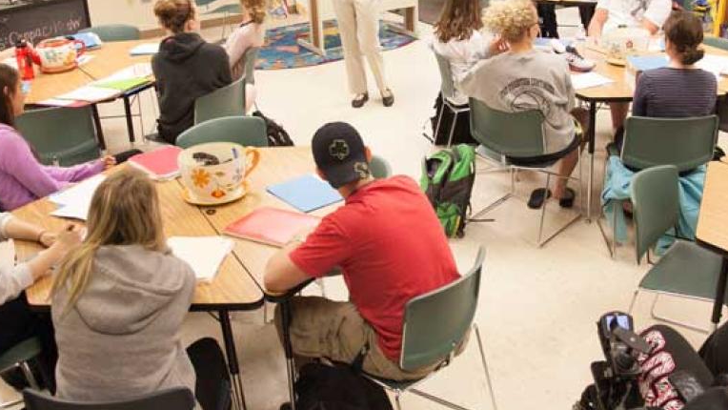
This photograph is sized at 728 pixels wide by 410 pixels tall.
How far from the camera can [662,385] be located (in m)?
2.15

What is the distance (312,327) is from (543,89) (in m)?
1.92

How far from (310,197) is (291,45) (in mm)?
5334

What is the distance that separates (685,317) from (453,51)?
1.96m

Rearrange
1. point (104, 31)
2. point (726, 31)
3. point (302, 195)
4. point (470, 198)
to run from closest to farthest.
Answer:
point (302, 195)
point (470, 198)
point (104, 31)
point (726, 31)

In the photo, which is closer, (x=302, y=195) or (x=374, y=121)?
(x=302, y=195)

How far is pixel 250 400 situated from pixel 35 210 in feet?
3.60

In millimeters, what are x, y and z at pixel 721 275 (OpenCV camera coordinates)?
(1260, 248, 2860)

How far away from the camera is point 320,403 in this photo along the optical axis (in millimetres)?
2603

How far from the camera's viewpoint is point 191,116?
4.47m

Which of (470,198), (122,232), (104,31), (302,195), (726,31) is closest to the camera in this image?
(122,232)

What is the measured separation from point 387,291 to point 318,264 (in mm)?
250

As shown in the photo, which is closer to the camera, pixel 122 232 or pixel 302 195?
pixel 122 232

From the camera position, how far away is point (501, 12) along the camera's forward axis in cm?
408

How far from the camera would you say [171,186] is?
3338mm

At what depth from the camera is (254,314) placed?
3.62 metres

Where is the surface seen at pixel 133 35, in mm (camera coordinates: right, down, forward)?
(-1616, -1196, 5950)

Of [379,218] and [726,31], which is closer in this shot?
[379,218]

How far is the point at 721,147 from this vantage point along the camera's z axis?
17.9ft

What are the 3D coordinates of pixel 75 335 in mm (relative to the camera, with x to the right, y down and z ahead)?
(-762, 343, 2301)

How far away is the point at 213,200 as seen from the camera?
10.3 ft

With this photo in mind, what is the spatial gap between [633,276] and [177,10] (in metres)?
2.72

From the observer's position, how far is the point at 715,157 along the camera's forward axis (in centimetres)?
410
